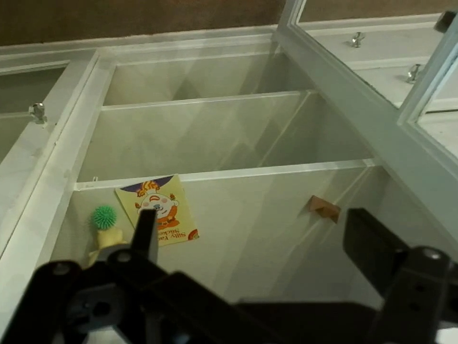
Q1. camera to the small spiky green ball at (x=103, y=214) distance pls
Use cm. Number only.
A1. 57.2

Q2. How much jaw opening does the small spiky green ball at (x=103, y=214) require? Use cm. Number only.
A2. 4.2

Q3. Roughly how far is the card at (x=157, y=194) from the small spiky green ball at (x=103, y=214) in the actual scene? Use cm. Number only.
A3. 9.4

